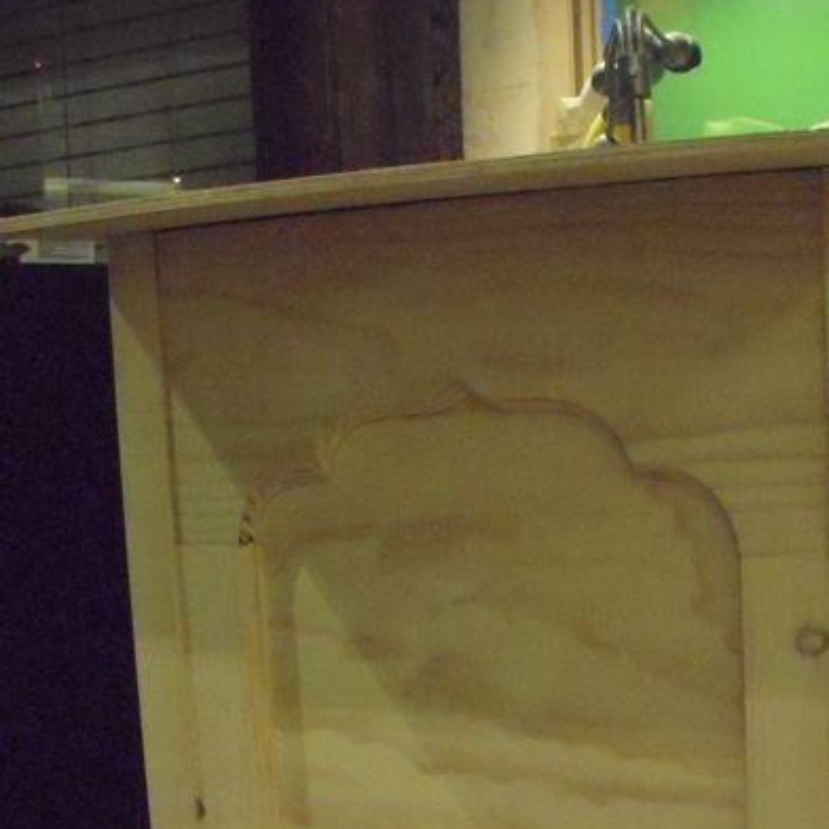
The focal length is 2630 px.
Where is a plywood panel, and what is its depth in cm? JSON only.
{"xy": [498, 320], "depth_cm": 220.1}
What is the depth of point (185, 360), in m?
2.345
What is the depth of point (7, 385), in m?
2.937
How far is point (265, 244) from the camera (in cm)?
229.1
